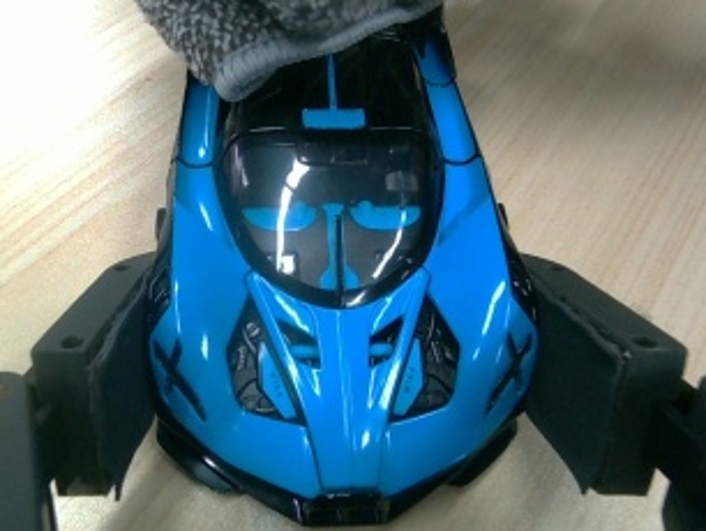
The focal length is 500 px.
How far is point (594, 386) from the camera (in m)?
0.067
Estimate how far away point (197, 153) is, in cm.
9.5
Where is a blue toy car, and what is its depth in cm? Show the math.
Position in the image: (342, 340)
Endpoints: (150, 332), (513, 244)
Size in the image = √((513 - 150)² + (332 - 244)²) = 374 px
True size ≈ 5.9 cm
Distance = focal length × true size / size in the image = 500 × 5.9 / 374 = 7.9 cm
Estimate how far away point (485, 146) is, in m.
0.136
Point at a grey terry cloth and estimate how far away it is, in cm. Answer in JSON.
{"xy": [245, 24], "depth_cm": 9.0}
